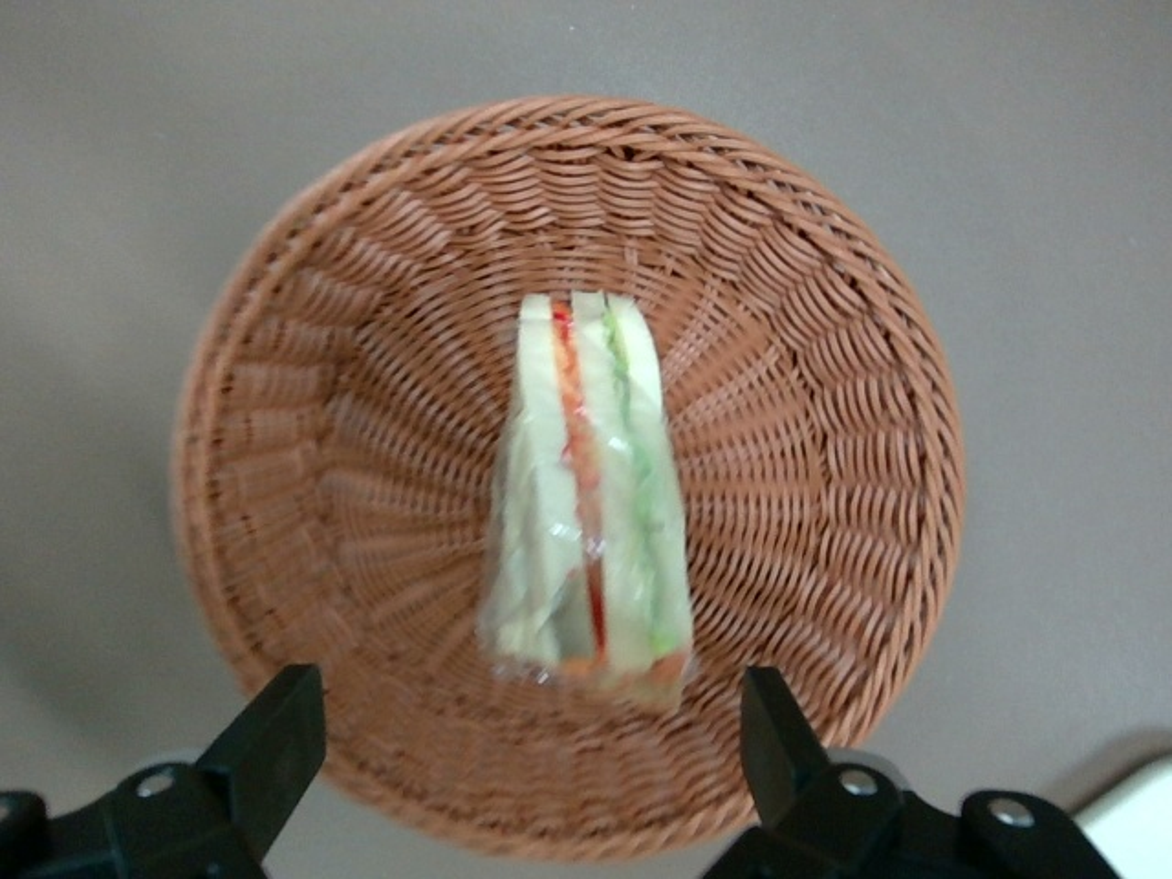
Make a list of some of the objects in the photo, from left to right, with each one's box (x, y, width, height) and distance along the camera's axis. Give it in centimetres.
- brown wicker basket: [174, 97, 789, 762]; 30.3 cm
- wrapped sandwich: [480, 293, 212, 414]; 20.7 cm

